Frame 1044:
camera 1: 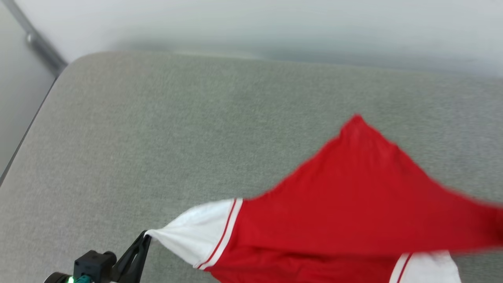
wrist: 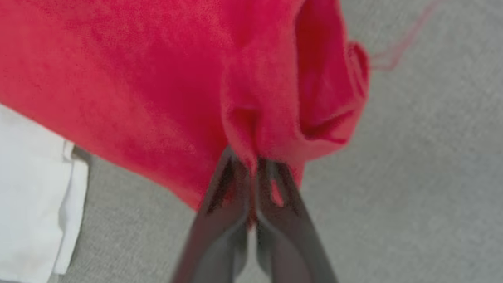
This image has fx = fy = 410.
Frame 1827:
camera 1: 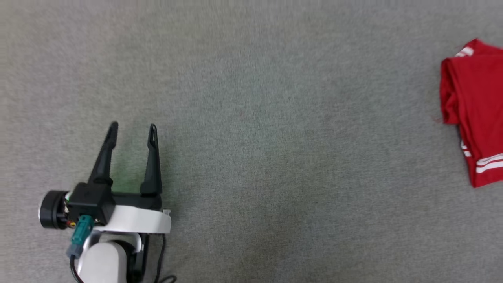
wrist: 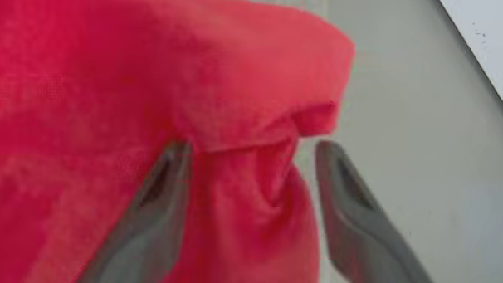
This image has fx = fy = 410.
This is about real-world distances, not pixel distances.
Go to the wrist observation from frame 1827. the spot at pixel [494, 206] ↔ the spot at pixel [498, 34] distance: 34.8 cm
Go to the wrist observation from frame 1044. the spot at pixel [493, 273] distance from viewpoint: 22.3 cm
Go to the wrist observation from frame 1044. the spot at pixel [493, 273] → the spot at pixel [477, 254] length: 1.6 cm
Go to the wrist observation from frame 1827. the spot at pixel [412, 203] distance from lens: 74.1 cm
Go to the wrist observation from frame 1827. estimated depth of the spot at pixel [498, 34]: 80.8 cm
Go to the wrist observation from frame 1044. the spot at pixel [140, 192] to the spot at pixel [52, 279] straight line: 6.4 cm
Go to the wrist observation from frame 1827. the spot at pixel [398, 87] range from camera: 73.7 cm
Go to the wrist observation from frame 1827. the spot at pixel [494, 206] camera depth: 83.0 cm
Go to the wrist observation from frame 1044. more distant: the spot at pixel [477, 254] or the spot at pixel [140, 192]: the spot at pixel [477, 254]
